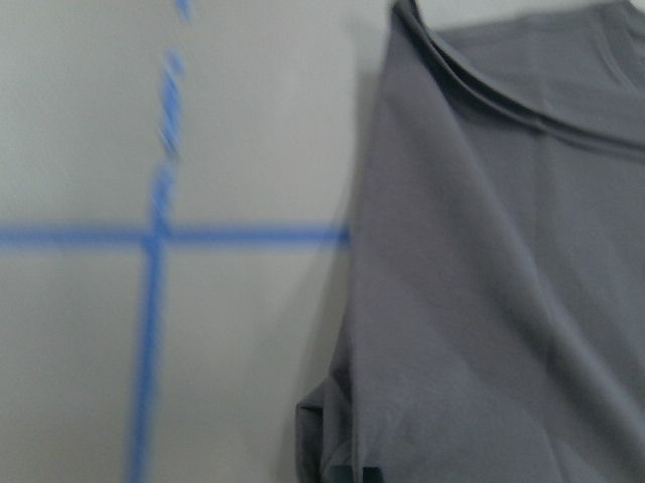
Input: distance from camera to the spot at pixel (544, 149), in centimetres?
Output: 29.5 cm
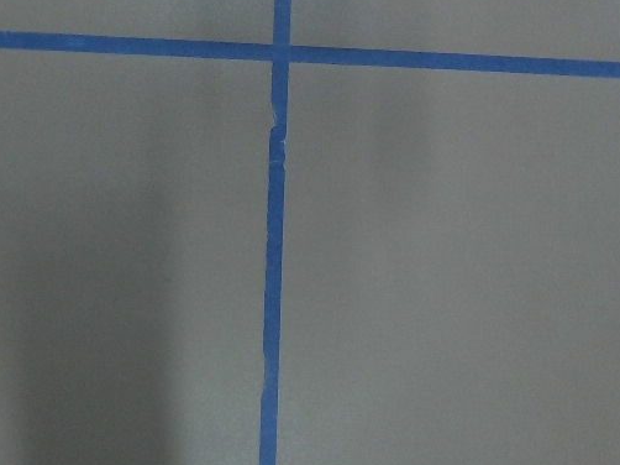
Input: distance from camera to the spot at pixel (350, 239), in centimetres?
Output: 35.2 cm
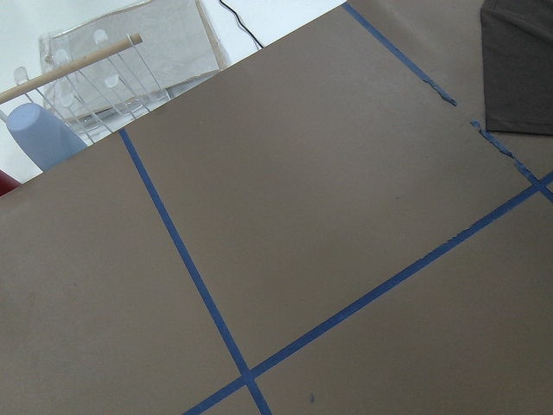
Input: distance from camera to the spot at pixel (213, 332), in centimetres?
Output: 45.8 cm
